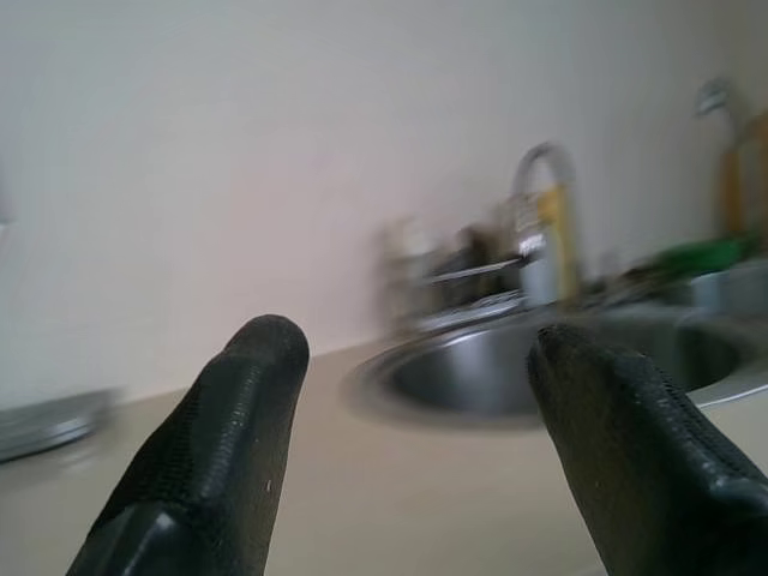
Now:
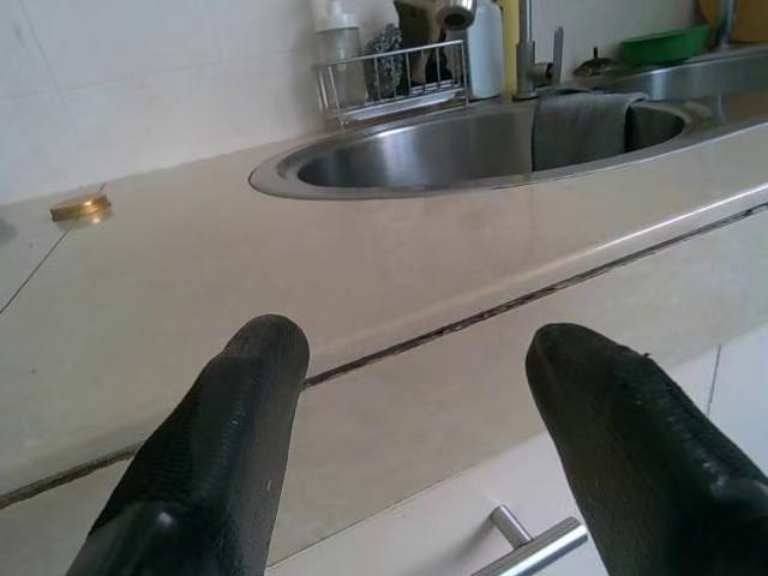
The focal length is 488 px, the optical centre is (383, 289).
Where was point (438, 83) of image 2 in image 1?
[501, 294]
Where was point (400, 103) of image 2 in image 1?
[466, 313]
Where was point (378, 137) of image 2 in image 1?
[447, 345]
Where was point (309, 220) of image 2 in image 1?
[413, 450]
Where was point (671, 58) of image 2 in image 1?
[710, 268]
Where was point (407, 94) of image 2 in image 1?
[472, 305]
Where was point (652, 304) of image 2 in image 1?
out of view
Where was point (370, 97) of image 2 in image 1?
[438, 309]
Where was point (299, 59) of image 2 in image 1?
[377, 278]
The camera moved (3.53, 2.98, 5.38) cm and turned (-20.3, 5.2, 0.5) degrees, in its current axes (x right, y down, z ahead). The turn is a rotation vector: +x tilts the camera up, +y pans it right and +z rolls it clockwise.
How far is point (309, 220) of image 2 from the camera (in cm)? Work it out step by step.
Same point in image 1: (413, 450)
Lens distortion: small
With the camera's turn undone = (413, 450) rotated by (20.3, -5.2, -0.5) degrees = (368, 271)
Shift in x = 368 - 309 = 59 px
Pixels from centre = 368 - 383 = -15 px
Depth = (focal length * move right - pixels from centre * move ahead) / shift = (488 * 3.53 - (-15) * 5.38) / 59 = (1722.64 - (-80.7)) / 59 = 1803.34 / 59 = 30.6 cm
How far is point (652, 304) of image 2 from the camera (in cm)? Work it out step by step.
Same point in image 1: out of view, so can't triangulate
Depth by eye ≈ 21.0 cm
